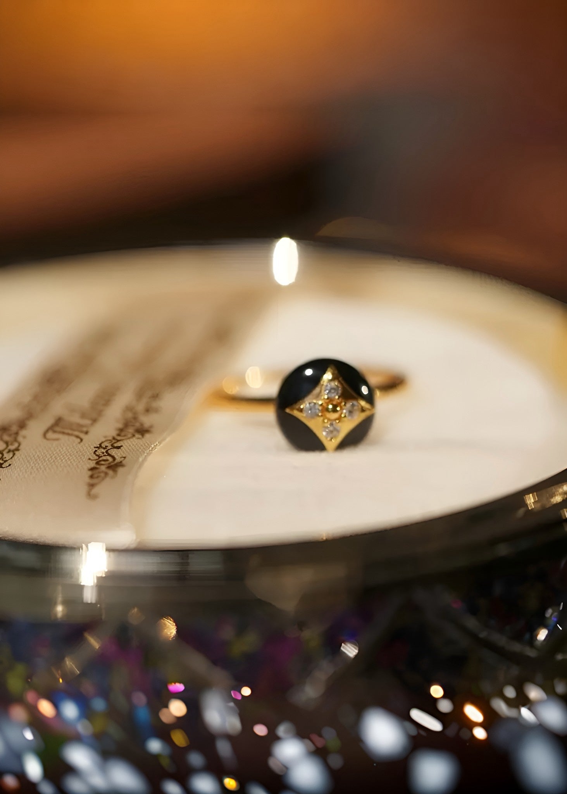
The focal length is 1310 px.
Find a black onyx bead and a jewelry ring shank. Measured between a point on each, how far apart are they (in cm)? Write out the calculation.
Black onyx bead: at (305, 387), depth ≈ 10.7 cm
Jewelry ring shank: at (262, 403), depth ≈ 12.0 cm
Gap across the image ≈ 0.4 cm
Depth gap = 12.0 - 10.7 = 1.3 cm
Straight-line distance = √(gap across the image² + depth gap²) = √(0.4² + 1.3²) = 1.4 cm
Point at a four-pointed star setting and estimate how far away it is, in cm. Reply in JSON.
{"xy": [332, 409], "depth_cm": 10.6}
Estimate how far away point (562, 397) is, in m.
0.12
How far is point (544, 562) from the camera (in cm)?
8.3
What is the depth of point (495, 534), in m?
0.08
